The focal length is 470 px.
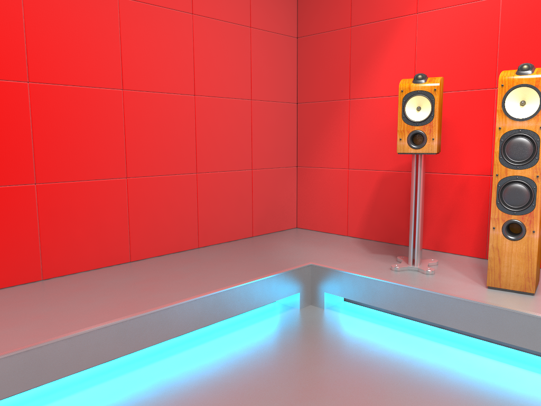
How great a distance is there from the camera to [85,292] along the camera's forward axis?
224cm

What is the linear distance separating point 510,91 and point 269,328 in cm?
161

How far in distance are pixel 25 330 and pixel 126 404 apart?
48cm

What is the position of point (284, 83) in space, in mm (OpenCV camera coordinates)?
(107, -912, 3587)

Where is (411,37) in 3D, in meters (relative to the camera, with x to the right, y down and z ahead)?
(0.90, -1.06, 3.00)

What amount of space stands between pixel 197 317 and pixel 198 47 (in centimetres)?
173

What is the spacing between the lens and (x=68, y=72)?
95.5 inches

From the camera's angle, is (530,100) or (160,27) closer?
(530,100)

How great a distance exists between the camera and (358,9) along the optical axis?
3242 millimetres

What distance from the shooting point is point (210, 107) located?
310 centimetres

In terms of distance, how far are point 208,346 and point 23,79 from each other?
61.8 inches

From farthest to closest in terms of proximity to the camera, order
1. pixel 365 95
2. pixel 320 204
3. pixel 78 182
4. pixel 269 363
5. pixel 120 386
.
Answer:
pixel 320 204 > pixel 365 95 > pixel 78 182 > pixel 269 363 > pixel 120 386

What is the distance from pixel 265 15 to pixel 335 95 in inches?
30.2

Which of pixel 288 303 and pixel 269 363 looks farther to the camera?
pixel 288 303

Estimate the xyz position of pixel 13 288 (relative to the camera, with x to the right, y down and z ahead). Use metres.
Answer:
(-1.26, 0.42, 2.29)

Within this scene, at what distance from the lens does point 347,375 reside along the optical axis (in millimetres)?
1933

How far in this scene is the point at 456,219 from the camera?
2904 mm

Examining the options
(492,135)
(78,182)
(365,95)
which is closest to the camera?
(78,182)

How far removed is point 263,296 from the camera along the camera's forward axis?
2.46m

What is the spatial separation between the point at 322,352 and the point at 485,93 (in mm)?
1755

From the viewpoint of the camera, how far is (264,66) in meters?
3.42

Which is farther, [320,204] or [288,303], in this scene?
[320,204]

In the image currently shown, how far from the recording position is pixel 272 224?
11.9ft
